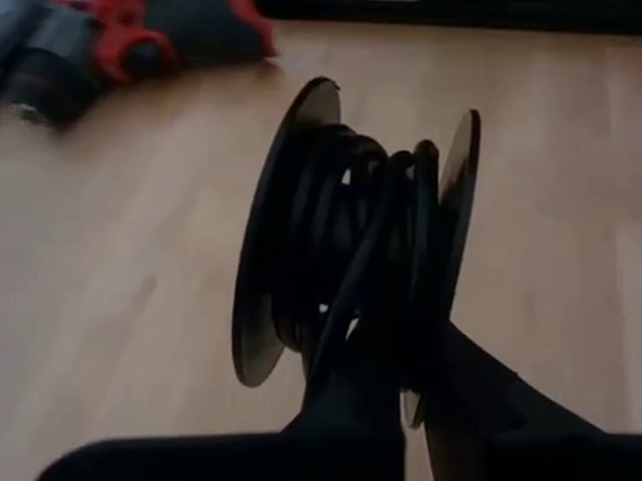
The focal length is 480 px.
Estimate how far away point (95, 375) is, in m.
0.253
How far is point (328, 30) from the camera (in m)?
0.390
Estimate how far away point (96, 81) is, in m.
0.356
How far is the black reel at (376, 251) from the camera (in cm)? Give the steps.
Real span ~ 4.1 cm
Endpoints: (249, 224), (459, 269)
Span in the image = sqrt((459 - 249)**2 + (269 - 224)**2) = 215 px
Depth = focal length * real span / span in the image = 480 * 4.1 / 215 = 9.2 cm
